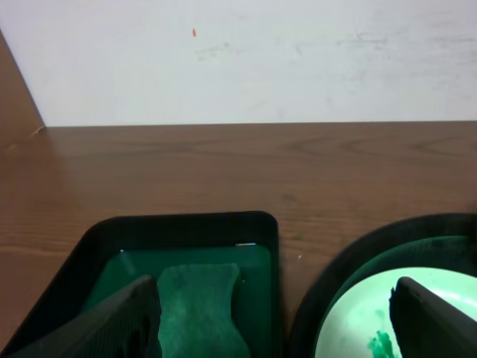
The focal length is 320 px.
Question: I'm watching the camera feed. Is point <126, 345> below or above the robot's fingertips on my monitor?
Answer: below

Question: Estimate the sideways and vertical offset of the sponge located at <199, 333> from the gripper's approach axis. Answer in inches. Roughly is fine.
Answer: left 2 inches, then down 5 inches

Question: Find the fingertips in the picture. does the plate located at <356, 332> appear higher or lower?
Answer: lower

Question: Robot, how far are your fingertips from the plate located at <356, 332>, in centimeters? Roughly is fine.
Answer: 18 centimeters

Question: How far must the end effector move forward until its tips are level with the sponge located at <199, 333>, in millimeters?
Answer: 91 millimeters

